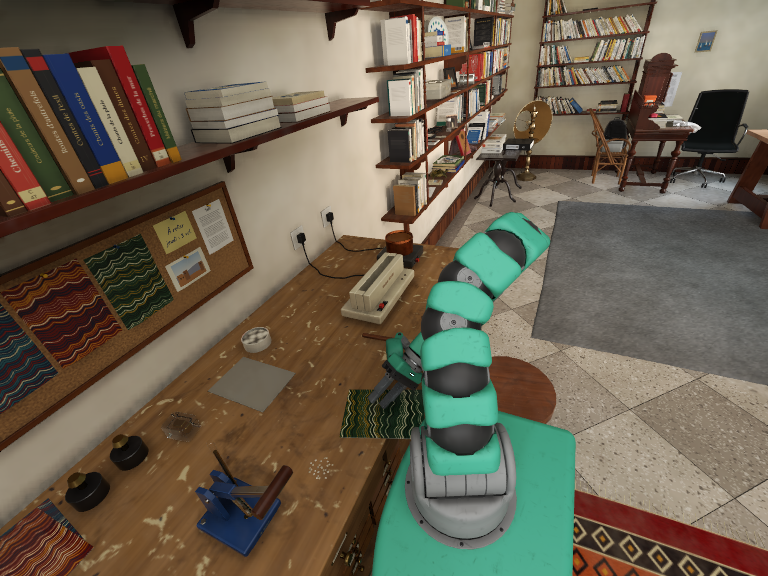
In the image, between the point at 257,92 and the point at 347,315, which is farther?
the point at 347,315

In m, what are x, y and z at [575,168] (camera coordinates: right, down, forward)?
(2.647, -1.652, 4.983)

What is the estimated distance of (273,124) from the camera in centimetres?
111.7

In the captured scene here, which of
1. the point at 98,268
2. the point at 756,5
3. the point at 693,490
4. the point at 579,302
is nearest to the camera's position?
the point at 98,268

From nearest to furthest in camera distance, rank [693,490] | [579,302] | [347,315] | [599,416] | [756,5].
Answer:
[347,315], [693,490], [599,416], [579,302], [756,5]

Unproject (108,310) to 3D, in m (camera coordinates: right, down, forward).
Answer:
(-0.710, 0.058, 0.929)

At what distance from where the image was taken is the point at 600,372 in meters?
2.034

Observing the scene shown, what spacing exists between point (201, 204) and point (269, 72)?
570 millimetres

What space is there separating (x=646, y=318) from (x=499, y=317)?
922 mm

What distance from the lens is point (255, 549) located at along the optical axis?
2.304 feet

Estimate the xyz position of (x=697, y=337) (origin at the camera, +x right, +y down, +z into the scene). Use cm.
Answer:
(188.8, 29.8, 217.2)

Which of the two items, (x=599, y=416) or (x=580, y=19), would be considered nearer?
(x=599, y=416)

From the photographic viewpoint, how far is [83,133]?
2.236 feet

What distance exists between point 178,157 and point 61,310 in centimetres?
44.6

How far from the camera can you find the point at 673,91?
13.656ft

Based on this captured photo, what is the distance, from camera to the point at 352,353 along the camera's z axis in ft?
3.726

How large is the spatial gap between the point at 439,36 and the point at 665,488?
2706 millimetres

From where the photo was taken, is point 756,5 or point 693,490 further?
point 756,5

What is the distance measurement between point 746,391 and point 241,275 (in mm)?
2501

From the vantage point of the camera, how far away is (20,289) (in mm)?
766

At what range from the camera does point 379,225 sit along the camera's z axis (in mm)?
2341

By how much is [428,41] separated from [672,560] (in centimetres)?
285.3

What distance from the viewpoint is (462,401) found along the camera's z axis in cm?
50.1
